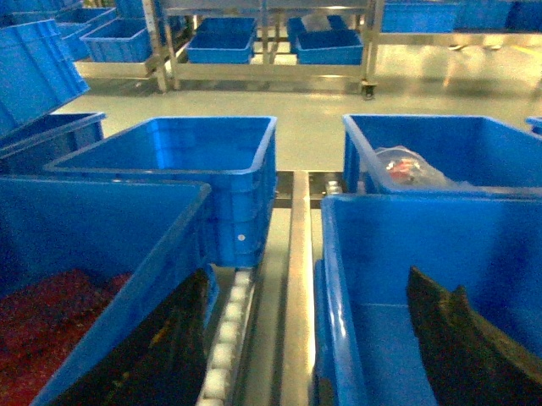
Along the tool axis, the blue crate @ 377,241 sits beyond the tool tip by 0.265 meters.
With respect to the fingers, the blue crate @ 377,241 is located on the right.
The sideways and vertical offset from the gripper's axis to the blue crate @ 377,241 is 0.113 meters right and 0.175 meters down.
